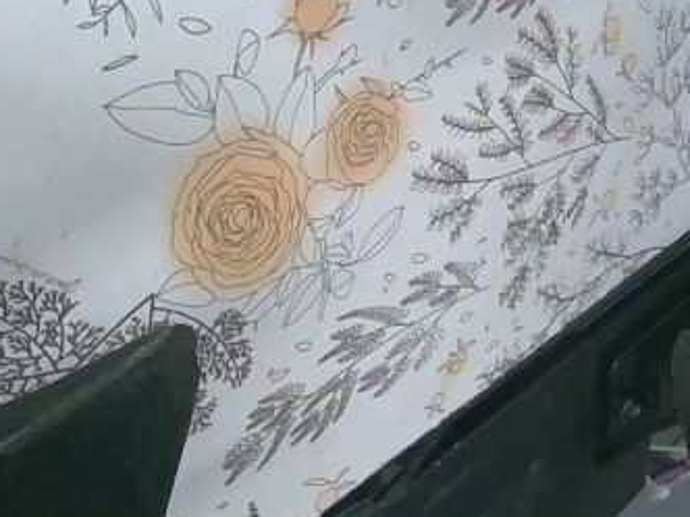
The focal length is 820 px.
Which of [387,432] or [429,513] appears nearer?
[387,432]

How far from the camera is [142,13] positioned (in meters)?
0.173

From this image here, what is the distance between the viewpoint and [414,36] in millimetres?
223

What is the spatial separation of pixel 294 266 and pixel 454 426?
0.371 feet

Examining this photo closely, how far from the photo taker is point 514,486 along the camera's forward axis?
34.0cm

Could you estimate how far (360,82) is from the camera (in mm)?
216

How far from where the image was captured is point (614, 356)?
0.359 metres

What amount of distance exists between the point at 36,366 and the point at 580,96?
0.198m

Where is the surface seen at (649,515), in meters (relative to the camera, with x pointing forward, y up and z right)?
(0.458, -0.150, 0.177)

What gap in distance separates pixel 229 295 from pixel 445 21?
97 millimetres

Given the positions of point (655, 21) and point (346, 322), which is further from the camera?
point (655, 21)

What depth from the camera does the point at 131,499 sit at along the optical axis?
0.408 ft

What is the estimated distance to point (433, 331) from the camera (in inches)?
10.59

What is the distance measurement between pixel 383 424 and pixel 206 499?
6.5cm

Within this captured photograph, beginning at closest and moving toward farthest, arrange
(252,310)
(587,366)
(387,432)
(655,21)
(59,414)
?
(59,414), (252,310), (387,432), (655,21), (587,366)

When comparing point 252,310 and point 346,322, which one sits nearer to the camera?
point 252,310

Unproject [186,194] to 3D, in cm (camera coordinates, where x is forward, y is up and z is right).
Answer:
(19.3, 1.5, -3.6)

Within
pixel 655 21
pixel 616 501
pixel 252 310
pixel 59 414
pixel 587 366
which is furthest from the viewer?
pixel 616 501

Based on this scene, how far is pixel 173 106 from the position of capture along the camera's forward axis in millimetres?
184

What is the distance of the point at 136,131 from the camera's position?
180mm

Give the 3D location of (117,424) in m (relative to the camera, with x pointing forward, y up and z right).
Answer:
(0.120, -0.023, -0.032)

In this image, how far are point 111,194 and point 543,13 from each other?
15.1 cm

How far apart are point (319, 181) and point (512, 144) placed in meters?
0.081
